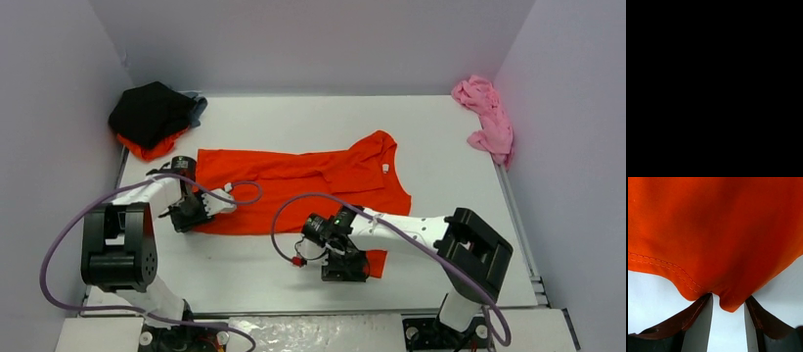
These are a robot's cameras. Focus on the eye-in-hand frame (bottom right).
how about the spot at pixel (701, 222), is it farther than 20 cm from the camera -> No
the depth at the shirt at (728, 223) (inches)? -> 4.0 in
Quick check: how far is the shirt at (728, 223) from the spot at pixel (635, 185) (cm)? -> 5.0 cm
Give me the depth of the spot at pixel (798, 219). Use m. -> 0.087 m
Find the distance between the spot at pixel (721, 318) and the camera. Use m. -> 0.181 m
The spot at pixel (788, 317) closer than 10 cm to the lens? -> No
